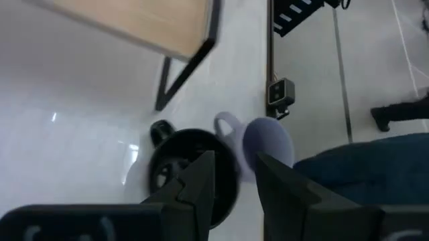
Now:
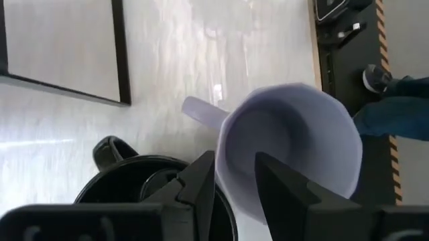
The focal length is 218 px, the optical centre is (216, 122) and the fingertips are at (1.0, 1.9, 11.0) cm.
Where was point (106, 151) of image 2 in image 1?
[158, 130]
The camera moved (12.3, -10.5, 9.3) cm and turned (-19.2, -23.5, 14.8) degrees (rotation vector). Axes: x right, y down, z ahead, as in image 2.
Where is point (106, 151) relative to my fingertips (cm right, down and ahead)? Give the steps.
In image 1: (158, 130)
Lens distortion: small
Without the rotation = (158, 130) rotated by (19.2, 23.5, -14.8) degrees = (243, 59)
Shift in x = 243 - 106 = 137 px
Pixels from centre = 243 - 216 = 27 px
Depth = (focal length * move right - pixels from centre * move ahead) / shift = (218 * 12.3 - 27 * 9.3) / 137 = (2681.4 - 251.1) / 137 = 2430.3 / 137 = 17.7 cm
Right of the camera = (x - centre x) * depth / focal length = (106 - 216) * 17.7 / 218 = -8.9 cm
Down from the camera = (y - centre y) * depth / focal length = (151 - 122) * 17.7 / 218 = 2.4 cm
Offset = (right, down, depth) - fingertips = (-8.9, 2.4, 17.7) - (1.0, 1.9, 11.0) = (-9.9, 0.5, 6.7) cm
Between the fingers? no
